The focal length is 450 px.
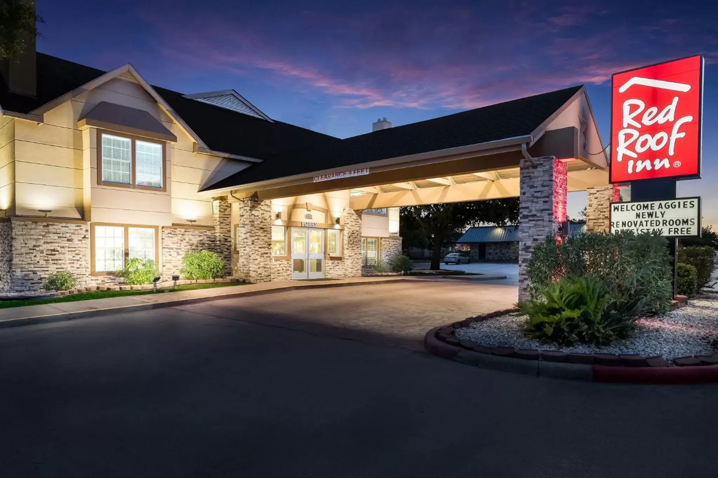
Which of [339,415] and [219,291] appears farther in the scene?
[219,291]

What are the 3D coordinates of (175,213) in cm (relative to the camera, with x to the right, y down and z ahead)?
(-766, -105, 1892)

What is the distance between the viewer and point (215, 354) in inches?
290

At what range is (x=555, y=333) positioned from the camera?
7160mm

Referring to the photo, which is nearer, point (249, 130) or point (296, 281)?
point (296, 281)

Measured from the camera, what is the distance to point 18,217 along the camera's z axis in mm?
14305

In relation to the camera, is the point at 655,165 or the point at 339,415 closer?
the point at 339,415

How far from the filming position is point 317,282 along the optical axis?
2058cm

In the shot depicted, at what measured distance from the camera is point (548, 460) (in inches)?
147

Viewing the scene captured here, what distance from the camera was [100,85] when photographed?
16.8 metres

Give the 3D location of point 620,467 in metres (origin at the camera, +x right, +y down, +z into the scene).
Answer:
(2.07, 1.81, 3.60)

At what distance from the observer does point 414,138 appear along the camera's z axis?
15367 millimetres

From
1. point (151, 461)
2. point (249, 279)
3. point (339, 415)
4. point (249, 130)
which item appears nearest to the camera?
point (151, 461)

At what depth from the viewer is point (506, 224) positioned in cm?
3456

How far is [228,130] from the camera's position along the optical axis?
2319 cm

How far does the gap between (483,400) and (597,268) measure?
475cm

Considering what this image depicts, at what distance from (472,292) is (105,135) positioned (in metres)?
14.7

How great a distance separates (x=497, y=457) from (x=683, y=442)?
1744 millimetres

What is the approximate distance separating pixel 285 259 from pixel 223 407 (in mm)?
16516

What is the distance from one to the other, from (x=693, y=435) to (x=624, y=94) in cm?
1069

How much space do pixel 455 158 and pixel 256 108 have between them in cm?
1795

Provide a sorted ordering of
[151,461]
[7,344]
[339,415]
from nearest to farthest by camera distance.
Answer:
[151,461] < [339,415] < [7,344]

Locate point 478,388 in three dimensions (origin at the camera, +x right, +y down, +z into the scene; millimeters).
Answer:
(1486, 1859, 5652)
